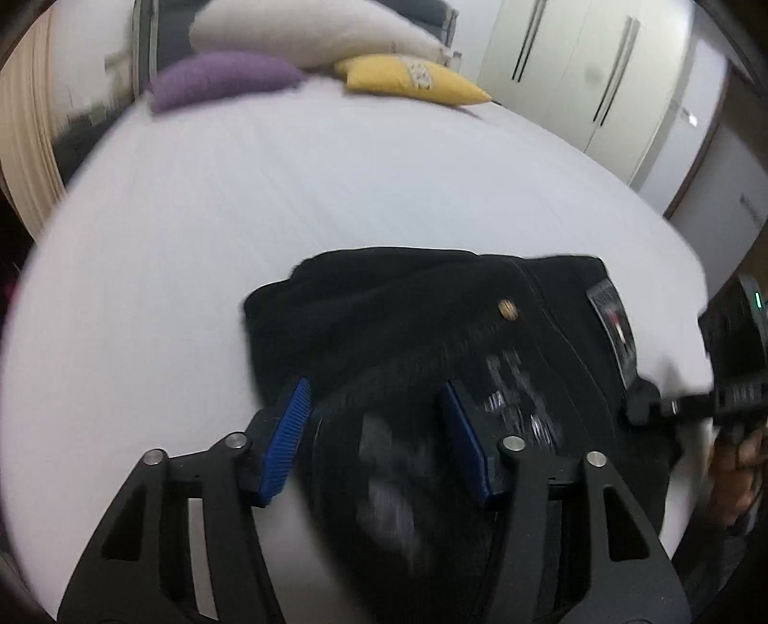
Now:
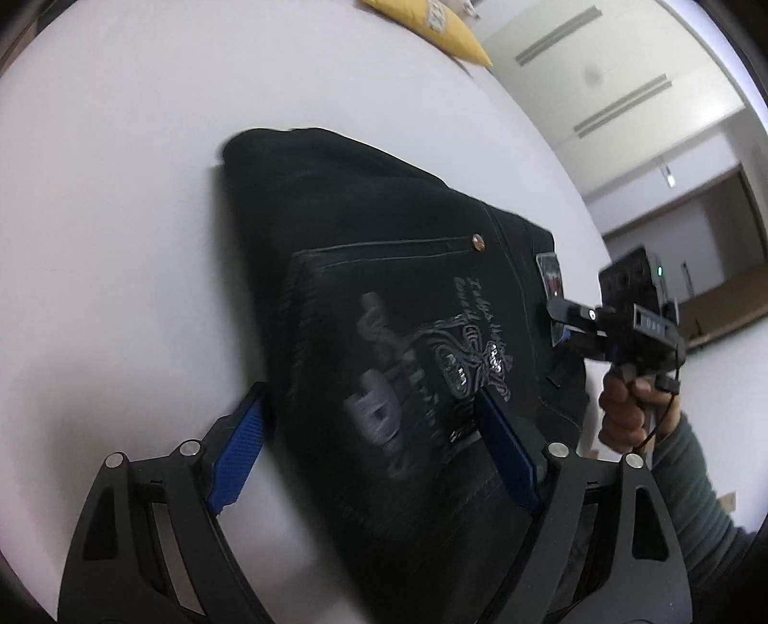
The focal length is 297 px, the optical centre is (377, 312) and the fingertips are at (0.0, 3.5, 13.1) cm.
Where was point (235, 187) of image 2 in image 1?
[253, 348]
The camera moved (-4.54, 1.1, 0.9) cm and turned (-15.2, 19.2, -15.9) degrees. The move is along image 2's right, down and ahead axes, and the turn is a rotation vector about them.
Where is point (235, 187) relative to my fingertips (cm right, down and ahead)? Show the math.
In image 1: (253, 348)
Lens distortion: too large to triangulate
Depth ≈ 12.0 cm
Right of the camera ≈ -6.7 cm
Down from the camera ≈ -5.9 cm
Offset = (right, down, depth) - fingertips = (-6.7, -5.9, 12.0) - (0.0, 3.5, 13.1) = (-6.7, -9.4, -1.1) cm
Would the fingertips close on that exact spot? no
